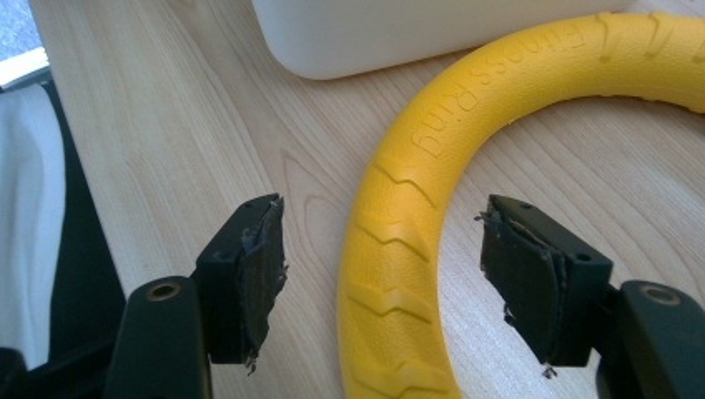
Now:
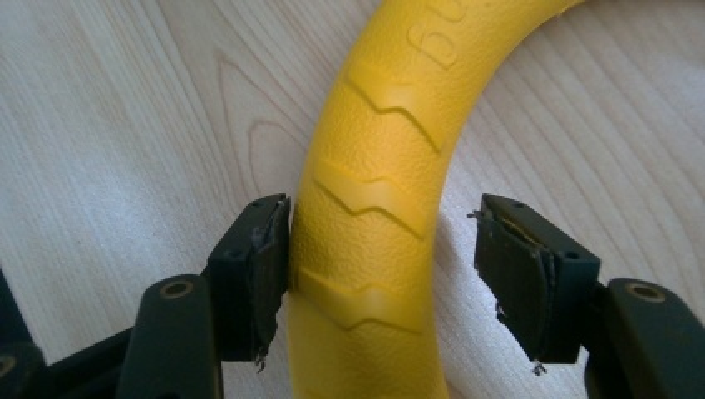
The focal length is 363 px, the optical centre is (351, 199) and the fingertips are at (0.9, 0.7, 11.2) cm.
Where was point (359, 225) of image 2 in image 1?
[387, 250]
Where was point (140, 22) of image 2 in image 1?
[232, 133]
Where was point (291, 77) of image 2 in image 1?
[334, 167]
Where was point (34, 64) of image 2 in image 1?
[161, 162]
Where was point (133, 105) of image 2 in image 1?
[225, 187]
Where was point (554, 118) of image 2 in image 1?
[519, 190]
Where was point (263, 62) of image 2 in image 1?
[314, 157]
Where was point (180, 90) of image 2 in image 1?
[257, 176]
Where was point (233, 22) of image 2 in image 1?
[294, 132]
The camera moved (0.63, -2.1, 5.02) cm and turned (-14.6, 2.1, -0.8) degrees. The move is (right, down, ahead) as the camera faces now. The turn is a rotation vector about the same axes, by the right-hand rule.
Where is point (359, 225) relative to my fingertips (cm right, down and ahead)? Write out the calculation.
Same point in image 1: (387, 250)
Lens distortion: small
With the camera's turn undone = (387, 250) rotated by (14.6, -2.1, 0.8) degrees = (373, 157)
Shift in y = 157 − 225 = -68 px
Pixels from centre = 157 − 199 = -42 px
Depth = (focal length × move down − pixels from centre × move ahead) ÷ shift = (363 × (-2.1) − (-42) × 5.02) ÷ (-68) = (-762.3 − (-210.84)) ÷ (-68) = -551.46 ÷ (-68) = 8.1 cm
Right of the camera = (x − centre x) × depth ÷ focal length = (359 − 351) × 8.1 ÷ 363 = 0.2 cm
Down from the camera = (y − centre y) × depth ÷ focal length = (225 − 199) × 8.1 ÷ 363 = 0.6 cm
From the fingertips = (right, down, depth) − fingertips = (0.2, 0.6, 8.1) − (0.9, 0.7, 11.2) = (-0.7, -0.1, -3.1) cm
Between the fingers? maybe
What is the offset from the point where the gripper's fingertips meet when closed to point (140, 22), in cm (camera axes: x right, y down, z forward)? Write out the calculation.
Same point in image 1: (232, 133)
Lens distortion: small
With the camera's turn undone = (232, 133) rotated by (14.6, -2.1, 0.8) degrees = (208, 27)
Shift in x = 208 − 140 = 68 px
Pixels from centre = 208 − 351 = -143 px
Depth = (focal length × move right − pixels from centre × move ahead) ÷ shift = (363 × 0.63 − (-143) × 5.02) ÷ 68 = (228.69 − (-717.86)) ÷ 68 = 946.55 ÷ 68 = 13.9 cm
Right of the camera ≈ -8.2 cm
Down from the camera ≈ -6.9 cm
From the fingertips = (right, down, depth) − fingertips = (-8.2, -6.9, 13.9) − (0.9, 0.7, 11.2) = (-9.1, -7.6, 2.7) cm
Between the fingers? no
